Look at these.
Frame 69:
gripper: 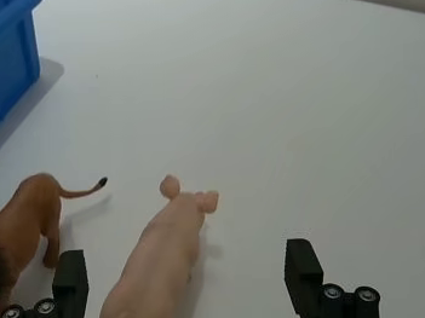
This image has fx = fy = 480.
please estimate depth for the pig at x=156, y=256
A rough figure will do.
Roughly 21cm.
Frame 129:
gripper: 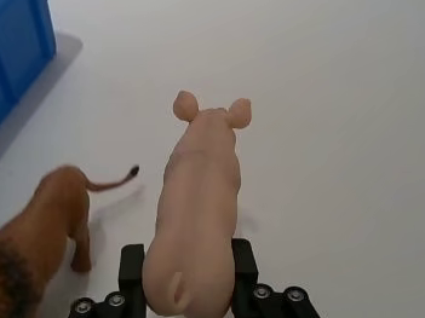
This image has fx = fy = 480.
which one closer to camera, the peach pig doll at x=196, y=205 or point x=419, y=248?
The peach pig doll at x=196, y=205 is the nearer one.
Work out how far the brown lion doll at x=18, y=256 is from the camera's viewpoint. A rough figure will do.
It's roughly 16cm from the lens.
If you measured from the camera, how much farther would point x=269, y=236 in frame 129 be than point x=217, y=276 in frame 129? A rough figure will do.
My estimate is 9cm.
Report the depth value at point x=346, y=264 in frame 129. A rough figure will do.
Around 23cm.
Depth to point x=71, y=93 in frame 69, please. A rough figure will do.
About 35cm.
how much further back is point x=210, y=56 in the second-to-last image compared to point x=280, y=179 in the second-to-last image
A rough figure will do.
About 9cm.
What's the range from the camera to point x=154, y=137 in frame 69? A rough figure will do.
The camera is 33cm from point x=154, y=137 in frame 69.
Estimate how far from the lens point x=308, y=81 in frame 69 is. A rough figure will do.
About 39cm.
